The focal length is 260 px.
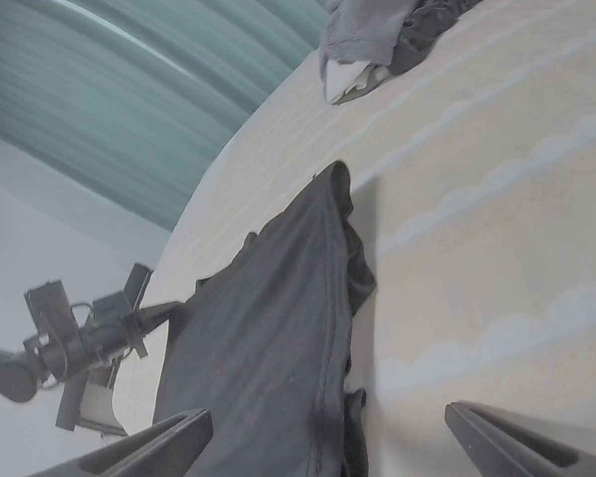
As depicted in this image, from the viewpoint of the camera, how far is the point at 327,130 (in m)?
0.322

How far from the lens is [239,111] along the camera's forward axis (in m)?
1.635

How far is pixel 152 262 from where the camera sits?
7.935ft

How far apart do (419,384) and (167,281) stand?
2.496ft

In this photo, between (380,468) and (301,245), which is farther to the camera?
(301,245)

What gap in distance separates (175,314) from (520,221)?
0.408m

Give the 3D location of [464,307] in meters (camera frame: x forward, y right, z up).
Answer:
(0.093, 0.070, -0.027)

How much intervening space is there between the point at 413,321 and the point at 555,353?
62 mm

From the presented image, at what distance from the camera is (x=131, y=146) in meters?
1.883

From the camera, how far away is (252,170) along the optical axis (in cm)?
53.3

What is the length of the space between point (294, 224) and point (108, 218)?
2811 millimetres

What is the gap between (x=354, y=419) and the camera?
0.095m

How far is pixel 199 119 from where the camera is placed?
1.705 m

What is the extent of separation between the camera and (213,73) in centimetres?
144.5

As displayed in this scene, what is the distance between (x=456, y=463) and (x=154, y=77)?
2.061 meters

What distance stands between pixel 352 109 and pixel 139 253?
2653 millimetres

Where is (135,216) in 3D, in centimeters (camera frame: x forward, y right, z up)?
(247.4, -167.4, 26.8)

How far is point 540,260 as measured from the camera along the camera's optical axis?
7.7cm

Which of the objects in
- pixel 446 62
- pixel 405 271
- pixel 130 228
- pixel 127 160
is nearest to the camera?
pixel 405 271

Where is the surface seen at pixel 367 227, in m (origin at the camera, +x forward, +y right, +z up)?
(0.170, 0.046, 0.008)

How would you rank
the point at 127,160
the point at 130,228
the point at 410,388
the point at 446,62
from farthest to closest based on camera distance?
1. the point at 130,228
2. the point at 127,160
3. the point at 446,62
4. the point at 410,388

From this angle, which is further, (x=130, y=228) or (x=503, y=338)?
(x=130, y=228)
